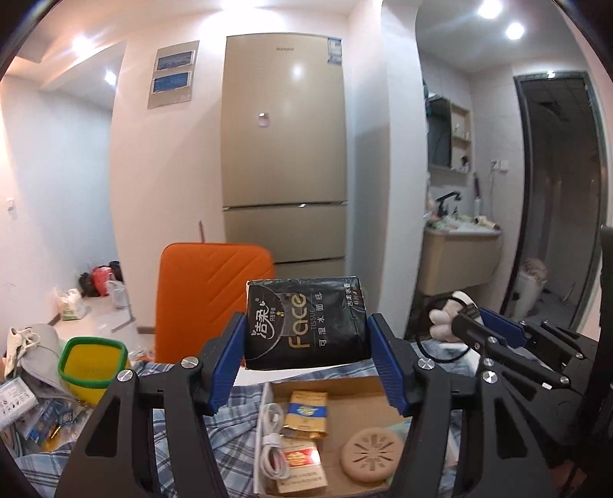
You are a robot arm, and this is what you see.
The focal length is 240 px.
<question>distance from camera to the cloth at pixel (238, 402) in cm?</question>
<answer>30.6 cm.</answer>
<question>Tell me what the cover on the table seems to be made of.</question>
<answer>Checked fabric</answer>
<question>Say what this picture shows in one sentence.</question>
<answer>A gripper holds a black packet with gold lettering above a cluttered table in a bright room.</answer>
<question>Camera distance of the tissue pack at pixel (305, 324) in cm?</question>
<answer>11.0 cm.</answer>
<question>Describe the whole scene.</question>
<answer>Two dark gripper fingers with blue parts hold up a black packet over a table with a checked cover, where an open box contains small packages, a white cable and a round tan object. An orange chair back stands behind the table, with a tall beige refrigerator further back. A washbasin and a dark-framed doorway are on the right, and assorted items are piled on the left.</answer>
